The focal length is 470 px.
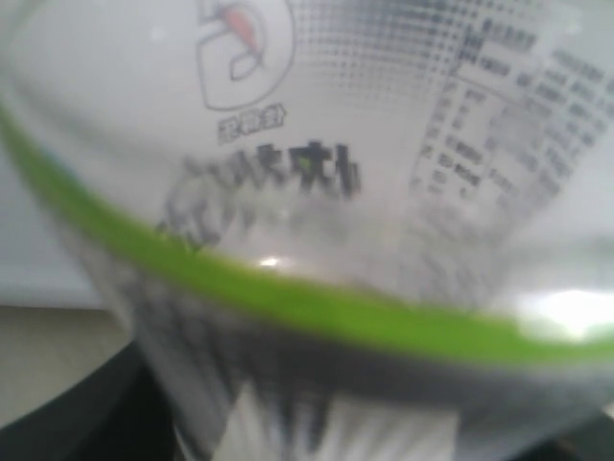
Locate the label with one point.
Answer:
(318, 191)

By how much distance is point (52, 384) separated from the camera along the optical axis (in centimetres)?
14.8
